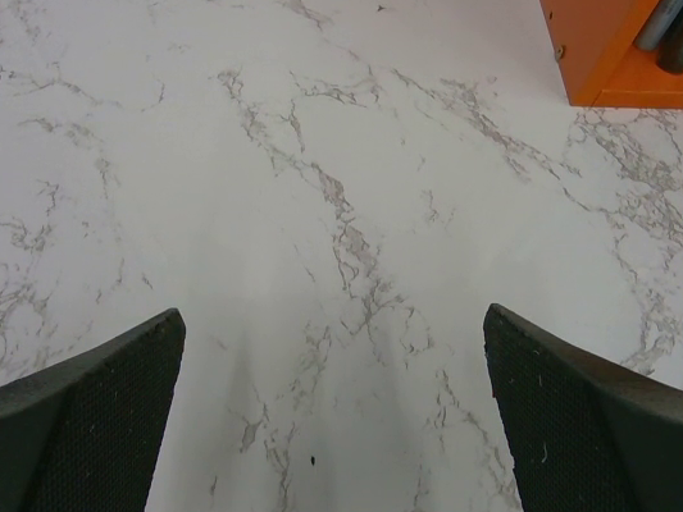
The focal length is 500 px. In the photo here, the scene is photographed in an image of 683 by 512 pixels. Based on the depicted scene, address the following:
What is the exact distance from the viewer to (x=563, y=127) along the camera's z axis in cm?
27.4

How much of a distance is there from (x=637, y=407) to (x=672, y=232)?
0.20 m

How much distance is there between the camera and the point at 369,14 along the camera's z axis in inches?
12.35

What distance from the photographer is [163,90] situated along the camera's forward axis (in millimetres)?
280

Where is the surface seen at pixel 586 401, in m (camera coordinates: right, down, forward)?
(0.044, 0.026, 0.090)

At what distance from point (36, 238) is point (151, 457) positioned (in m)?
0.16

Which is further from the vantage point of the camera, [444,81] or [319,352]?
[444,81]

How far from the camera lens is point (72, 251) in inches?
9.10

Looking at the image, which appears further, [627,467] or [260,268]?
[260,268]

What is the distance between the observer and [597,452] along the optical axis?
0.09m

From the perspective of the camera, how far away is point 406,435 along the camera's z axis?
0.644 feet

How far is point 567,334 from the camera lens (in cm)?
21.7

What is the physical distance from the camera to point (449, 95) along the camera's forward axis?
0.928 ft

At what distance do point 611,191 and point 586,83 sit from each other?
0.06 m

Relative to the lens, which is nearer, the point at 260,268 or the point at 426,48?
the point at 260,268

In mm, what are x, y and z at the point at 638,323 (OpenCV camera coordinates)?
(131, 30, 221)

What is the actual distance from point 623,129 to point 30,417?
299 mm

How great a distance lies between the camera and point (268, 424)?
0.20m

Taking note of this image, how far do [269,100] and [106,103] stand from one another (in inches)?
3.55

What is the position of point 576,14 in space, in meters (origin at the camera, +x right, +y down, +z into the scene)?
(0.130, -0.134, 0.277)

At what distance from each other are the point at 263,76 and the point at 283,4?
0.07 metres

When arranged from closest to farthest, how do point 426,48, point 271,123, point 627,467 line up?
point 627,467 → point 271,123 → point 426,48

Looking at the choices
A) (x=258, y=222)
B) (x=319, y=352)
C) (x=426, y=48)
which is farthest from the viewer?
(x=426, y=48)
